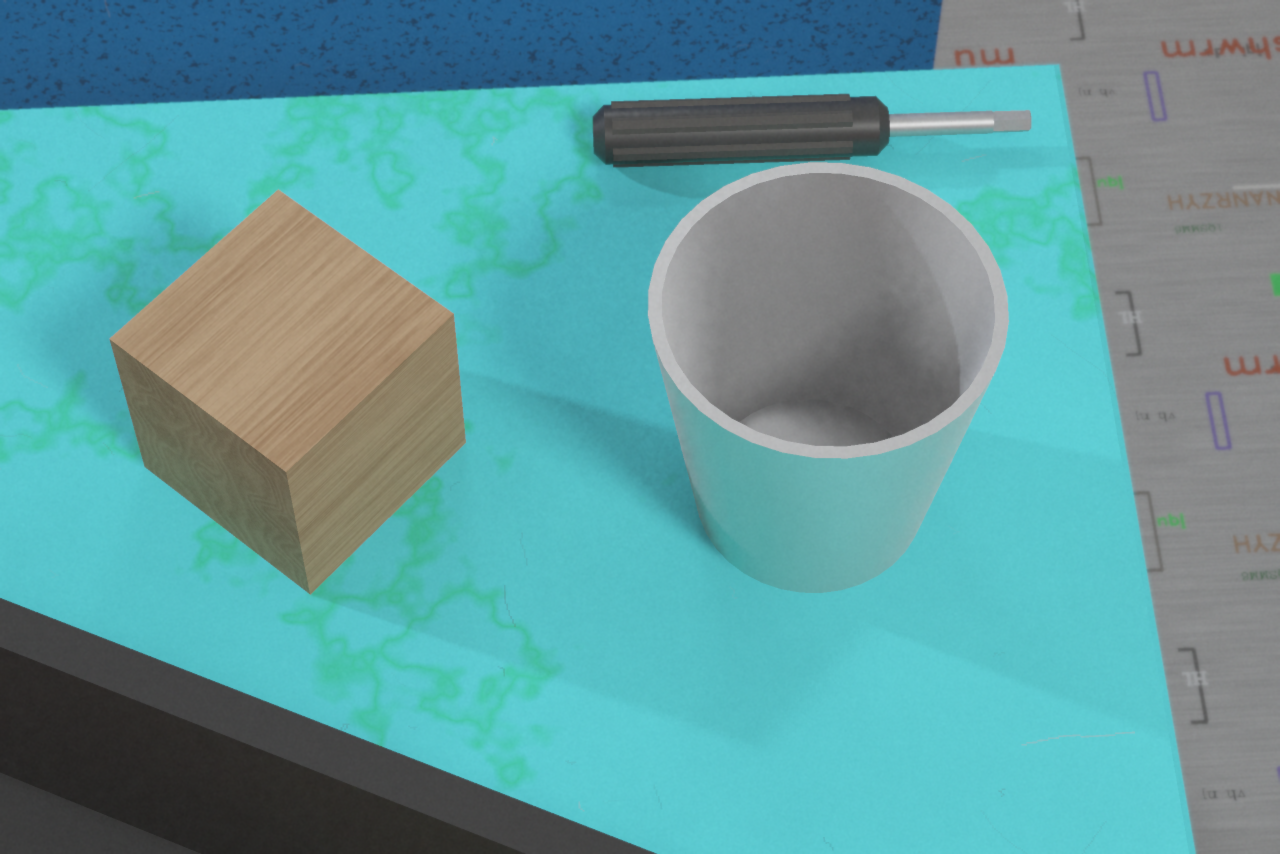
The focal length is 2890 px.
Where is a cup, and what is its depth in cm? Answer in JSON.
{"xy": [823, 360], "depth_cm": 70.3}
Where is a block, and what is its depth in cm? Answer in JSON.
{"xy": [293, 389], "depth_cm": 65.3}
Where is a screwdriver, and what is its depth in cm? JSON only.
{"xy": [771, 129], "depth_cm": 74.6}
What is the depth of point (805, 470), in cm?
62.2
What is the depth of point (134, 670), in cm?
59.3
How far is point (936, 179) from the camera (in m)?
0.756
